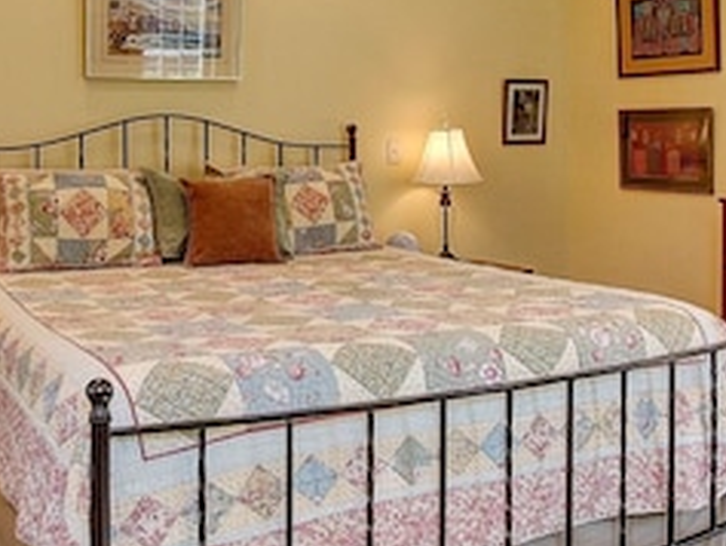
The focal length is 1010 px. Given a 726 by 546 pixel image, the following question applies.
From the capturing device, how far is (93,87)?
4.22 meters

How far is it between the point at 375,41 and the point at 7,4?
1.85 m

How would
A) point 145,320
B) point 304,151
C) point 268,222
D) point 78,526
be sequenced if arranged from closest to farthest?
point 78,526 → point 145,320 → point 268,222 → point 304,151

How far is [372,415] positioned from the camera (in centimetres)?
231

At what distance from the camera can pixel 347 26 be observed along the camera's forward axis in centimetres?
491

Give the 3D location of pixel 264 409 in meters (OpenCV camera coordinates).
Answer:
(-0.22, 0.29, 2.23)

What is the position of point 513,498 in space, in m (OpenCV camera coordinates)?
(0.35, 0.53, 2.59)

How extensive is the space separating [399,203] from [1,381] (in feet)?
9.34

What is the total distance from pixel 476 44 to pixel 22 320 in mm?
3302

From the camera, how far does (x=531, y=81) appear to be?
5.59m

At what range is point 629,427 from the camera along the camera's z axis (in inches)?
111

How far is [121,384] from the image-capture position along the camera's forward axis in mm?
2088

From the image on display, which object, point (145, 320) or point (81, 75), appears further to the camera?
point (81, 75)

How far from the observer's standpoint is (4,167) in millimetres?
4039

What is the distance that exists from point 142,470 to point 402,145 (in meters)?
3.33

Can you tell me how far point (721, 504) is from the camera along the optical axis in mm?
3135

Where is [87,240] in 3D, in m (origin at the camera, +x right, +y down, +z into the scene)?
(-1.04, -0.12, 3.72)

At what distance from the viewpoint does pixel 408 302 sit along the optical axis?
10.1 ft

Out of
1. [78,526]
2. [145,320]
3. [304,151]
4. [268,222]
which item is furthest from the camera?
[304,151]

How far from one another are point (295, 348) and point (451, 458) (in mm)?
451

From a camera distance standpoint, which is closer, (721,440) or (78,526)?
(78,526)

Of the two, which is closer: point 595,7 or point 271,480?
point 271,480

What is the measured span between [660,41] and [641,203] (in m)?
0.83
